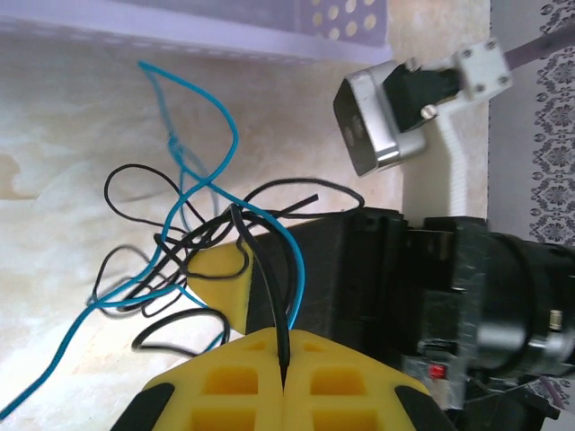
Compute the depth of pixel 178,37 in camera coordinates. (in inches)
5.5 in
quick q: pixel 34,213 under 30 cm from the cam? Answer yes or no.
yes
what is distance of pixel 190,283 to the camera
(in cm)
14.8 cm
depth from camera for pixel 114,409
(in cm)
22.2 cm
